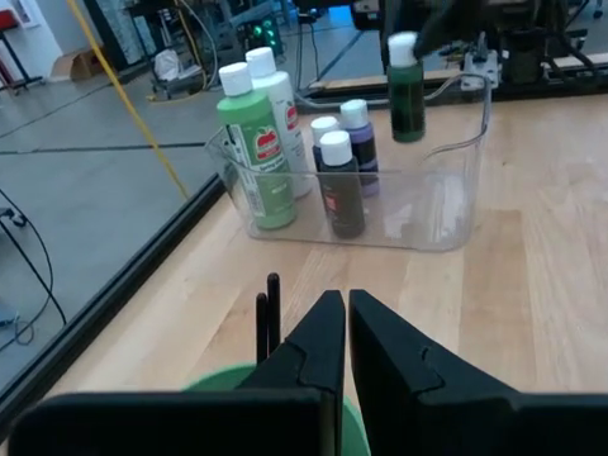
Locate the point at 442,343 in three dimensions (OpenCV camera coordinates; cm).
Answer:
(9.7, 8.1, 28.5)

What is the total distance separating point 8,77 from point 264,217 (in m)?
6.395

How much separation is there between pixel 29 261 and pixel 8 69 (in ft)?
15.004

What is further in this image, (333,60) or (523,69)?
(333,60)

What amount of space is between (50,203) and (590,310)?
3.017 m

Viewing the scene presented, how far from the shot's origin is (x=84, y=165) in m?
3.090

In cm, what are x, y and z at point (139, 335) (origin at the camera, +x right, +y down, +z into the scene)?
(-14.3, 9.3, 35.5)

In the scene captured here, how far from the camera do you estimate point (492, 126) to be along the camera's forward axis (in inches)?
21.03

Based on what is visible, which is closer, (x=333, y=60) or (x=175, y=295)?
(x=175, y=295)

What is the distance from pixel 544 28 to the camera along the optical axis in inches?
21.22

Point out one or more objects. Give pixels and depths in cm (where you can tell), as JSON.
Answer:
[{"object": "small green bottle", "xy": [407, 94], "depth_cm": 37.9}, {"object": "clear bin", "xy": [451, 190]}]

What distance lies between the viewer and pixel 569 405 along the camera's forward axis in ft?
0.114

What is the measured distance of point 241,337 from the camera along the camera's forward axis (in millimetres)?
328

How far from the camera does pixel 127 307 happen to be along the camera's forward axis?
0.389 meters

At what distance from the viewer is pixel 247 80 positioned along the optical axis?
0.371 meters

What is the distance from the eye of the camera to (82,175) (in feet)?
9.602

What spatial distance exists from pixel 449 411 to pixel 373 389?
34mm

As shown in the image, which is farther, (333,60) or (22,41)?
(22,41)
